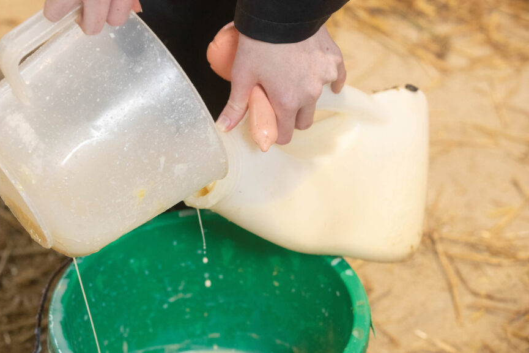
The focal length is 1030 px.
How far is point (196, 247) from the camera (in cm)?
131.9
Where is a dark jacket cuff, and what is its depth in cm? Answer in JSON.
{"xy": [276, 28], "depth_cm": 99.2}
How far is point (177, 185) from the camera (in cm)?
100.0
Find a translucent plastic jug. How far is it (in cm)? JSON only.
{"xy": [92, 133], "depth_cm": 94.4}
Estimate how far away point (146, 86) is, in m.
0.962
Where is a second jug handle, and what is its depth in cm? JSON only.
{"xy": [27, 46], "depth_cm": 91.9}
